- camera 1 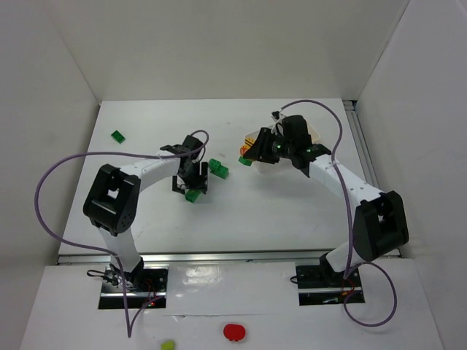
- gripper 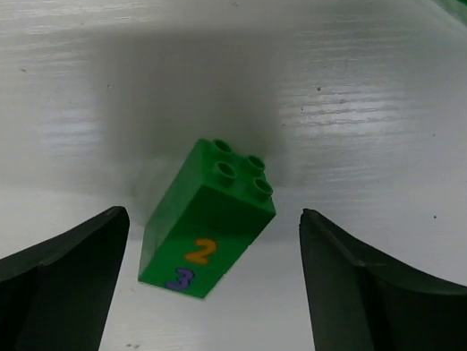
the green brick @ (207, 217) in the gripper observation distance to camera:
12.6 cm.
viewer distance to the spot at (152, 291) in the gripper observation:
19.8 cm.
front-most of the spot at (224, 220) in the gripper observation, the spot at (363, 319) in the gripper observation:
The spot at (363, 319) in the gripper observation.
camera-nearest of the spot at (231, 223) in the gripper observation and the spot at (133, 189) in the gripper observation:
The spot at (231, 223) in the gripper observation.
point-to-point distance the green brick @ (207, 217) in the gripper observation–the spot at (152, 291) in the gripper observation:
9.5 cm.
